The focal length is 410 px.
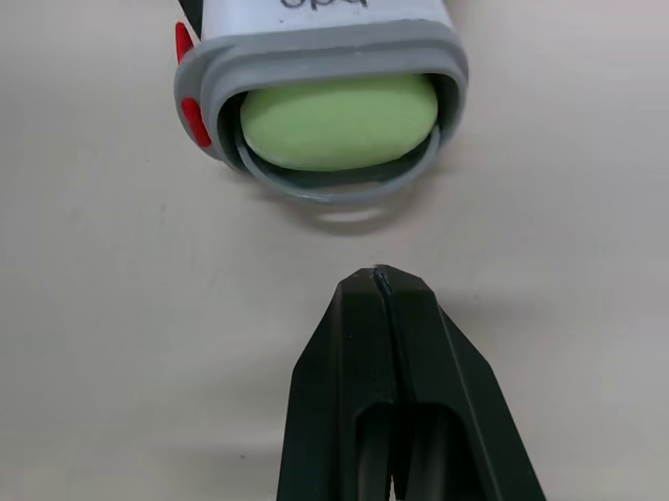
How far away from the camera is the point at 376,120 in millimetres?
98

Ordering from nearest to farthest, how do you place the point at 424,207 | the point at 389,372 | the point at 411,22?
1. the point at 389,372
2. the point at 411,22
3. the point at 424,207

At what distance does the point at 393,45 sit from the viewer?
88mm

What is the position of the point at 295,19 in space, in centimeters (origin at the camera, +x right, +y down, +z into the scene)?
(-1.0, -5.3, 9.2)

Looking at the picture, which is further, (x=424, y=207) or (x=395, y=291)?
(x=424, y=207)

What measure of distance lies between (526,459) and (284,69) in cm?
8.8

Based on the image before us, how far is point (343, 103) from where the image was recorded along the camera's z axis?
0.316ft

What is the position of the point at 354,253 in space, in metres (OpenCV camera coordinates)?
(0.005, 0.001, 0.124)

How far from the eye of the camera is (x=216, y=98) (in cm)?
9.4

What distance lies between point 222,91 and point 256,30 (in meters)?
0.02

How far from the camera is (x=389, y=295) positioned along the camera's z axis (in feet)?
0.24

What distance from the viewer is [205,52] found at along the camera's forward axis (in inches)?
3.64

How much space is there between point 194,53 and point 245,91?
0.01m

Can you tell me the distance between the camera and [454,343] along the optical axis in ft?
0.22

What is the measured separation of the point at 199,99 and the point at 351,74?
0.124ft

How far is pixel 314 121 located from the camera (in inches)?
3.85

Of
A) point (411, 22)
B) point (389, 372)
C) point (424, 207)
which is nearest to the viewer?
point (389, 372)

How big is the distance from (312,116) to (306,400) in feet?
0.22

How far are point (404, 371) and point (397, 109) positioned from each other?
6.4 cm

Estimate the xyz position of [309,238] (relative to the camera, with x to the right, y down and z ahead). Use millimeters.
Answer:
(-8, -4, 124)

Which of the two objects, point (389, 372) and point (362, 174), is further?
point (362, 174)

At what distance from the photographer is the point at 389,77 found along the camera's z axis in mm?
94

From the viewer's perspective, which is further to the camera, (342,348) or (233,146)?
(233,146)
